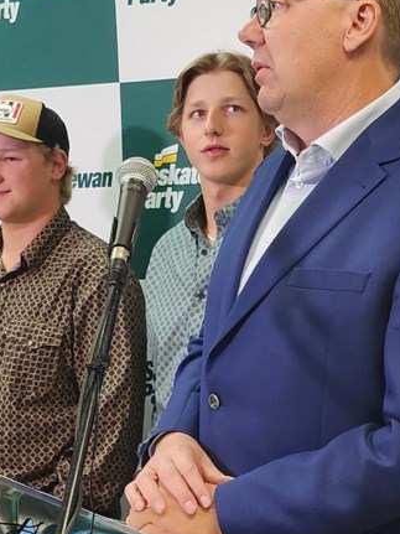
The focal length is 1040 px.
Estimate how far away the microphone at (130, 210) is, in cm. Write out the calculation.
Opposite edges: (135, 156), (126, 262)
Real size across the line of sight ≈ 12.6 cm
Size in the image = √((135 − 126)² + (262 − 156)²) = 106 px
Distance from the camera = focal length × real size ÷ size in the image = 1040 × 12.6 ÷ 106 = 123.6 cm
